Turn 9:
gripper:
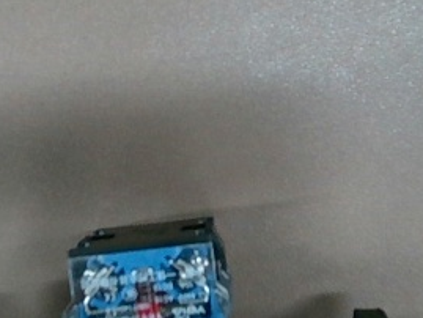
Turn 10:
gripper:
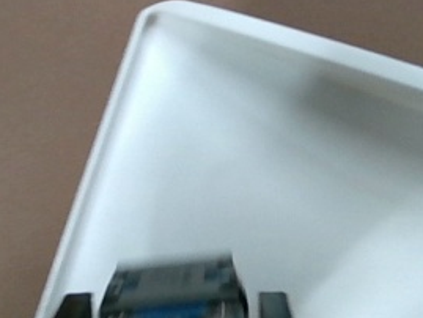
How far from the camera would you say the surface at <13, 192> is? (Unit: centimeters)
Estimated at 26.4 cm.
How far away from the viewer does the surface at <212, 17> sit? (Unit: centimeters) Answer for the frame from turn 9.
15.6 cm from the camera.
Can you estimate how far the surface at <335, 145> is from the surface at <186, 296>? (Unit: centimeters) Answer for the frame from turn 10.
~7.4 cm
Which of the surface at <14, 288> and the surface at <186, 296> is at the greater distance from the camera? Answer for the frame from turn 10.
The surface at <14, 288> is more distant.
